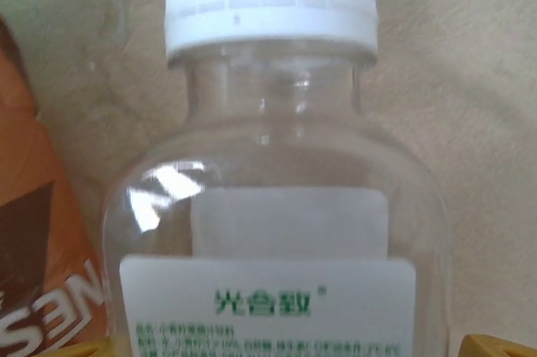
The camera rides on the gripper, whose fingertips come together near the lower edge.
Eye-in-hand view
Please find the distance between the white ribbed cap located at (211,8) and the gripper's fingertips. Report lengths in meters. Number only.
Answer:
0.075
